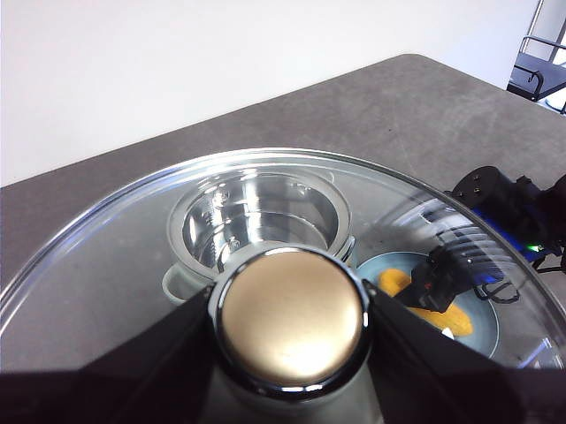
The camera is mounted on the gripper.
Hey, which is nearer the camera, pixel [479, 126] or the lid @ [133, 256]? The lid @ [133, 256]
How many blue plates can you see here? Just one
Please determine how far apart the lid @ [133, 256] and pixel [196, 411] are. 91 mm
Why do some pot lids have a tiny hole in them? The hole lets steam escape so pressure doesn't build up and the pot is less likely to boil over.
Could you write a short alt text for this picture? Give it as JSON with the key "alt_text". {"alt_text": "A clear lid with a round knob in the foreground, with a metal pot and a blue plate of orange pieces behind it on a dark grey table, and a black robot gripper at the right."}
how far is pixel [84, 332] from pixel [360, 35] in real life 1082 mm
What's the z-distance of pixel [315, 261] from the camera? 108 mm
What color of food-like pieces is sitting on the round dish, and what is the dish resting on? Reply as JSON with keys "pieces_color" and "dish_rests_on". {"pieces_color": "orange", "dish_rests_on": "a dark grey table"}
